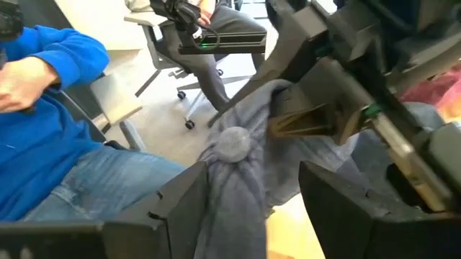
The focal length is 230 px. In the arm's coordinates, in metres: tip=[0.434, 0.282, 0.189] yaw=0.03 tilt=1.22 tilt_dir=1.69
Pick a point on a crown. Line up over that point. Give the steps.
Crown: at (232, 179)
Going straight down, the gripper lands at: (255, 169)
Offset right in the picture: about -0.009 m
Offset up in the picture: about -0.008 m
Picture right, in the arm's axes = (cos(yaw), sin(yaw)) = (cos(0.03), sin(0.03)) = (1.000, 0.030)
Picture up, in the arm's axes = (-sin(yaw), cos(yaw)) = (-0.030, 1.000)
Move = offset right * picture right + offset up * picture up = -0.009 * (1.000, 0.030) + (-0.008) * (-0.030, 1.000) = (-0.009, -0.008) m
New position = tip + move = (0.434, 0.282) + (-0.009, -0.008) = (0.425, 0.274) m
Distance to move = sqrt((-0.009)^2 + (-0.008)^2) = 0.012 m
Lined up before moving (within 0.02 m)? 0.012 < 0.02, so yes
